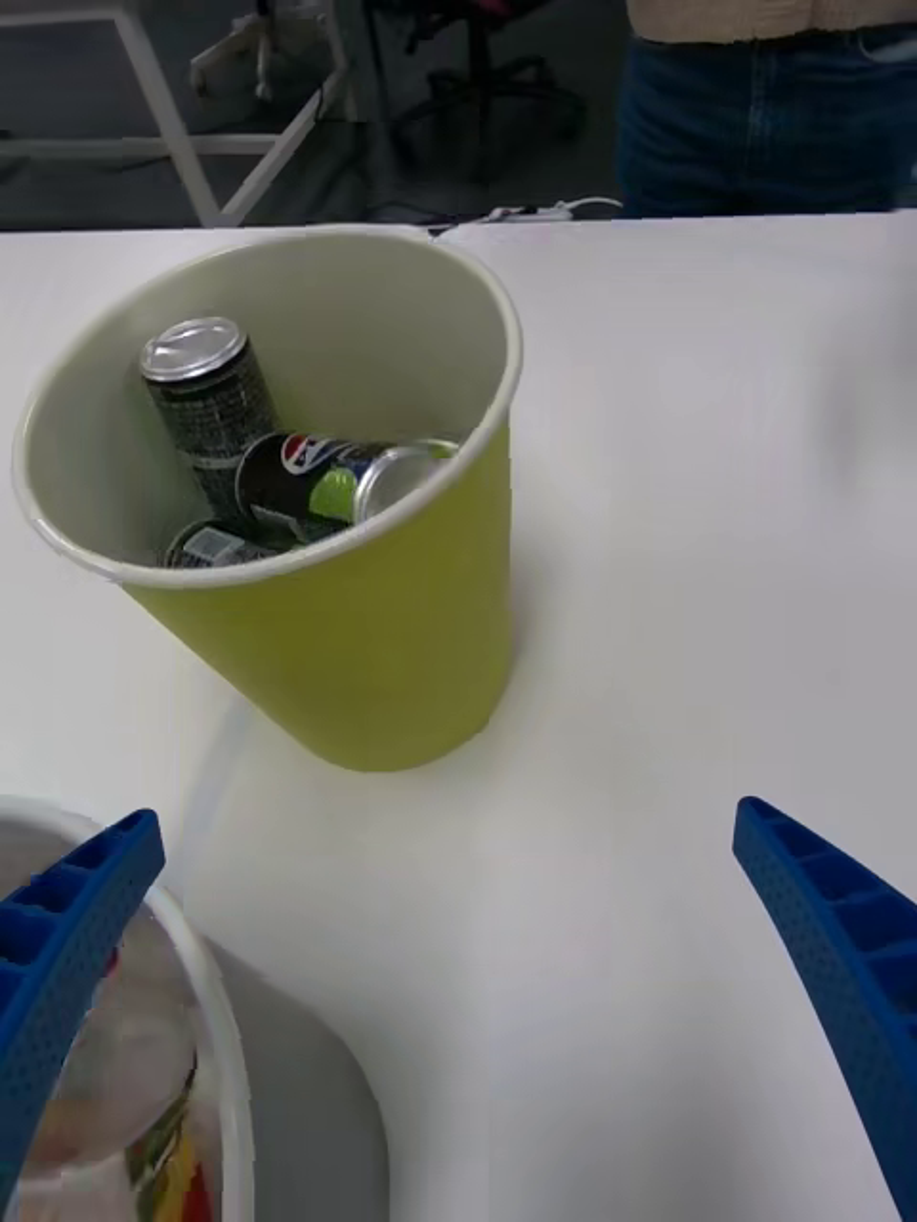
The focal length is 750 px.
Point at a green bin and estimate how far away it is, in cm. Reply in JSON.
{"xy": [363, 650], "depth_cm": 30.4}
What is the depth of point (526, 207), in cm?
234.4
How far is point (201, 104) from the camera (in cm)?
299.9
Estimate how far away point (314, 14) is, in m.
2.814
